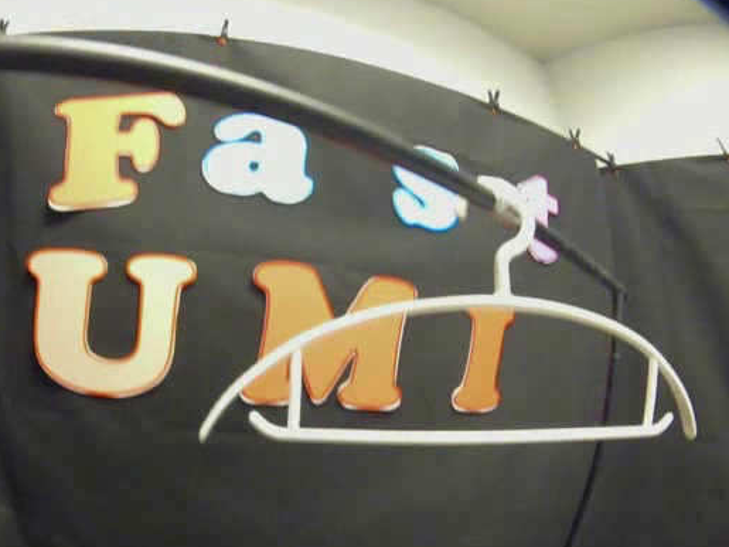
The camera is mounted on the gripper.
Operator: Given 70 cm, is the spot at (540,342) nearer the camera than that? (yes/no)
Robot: No
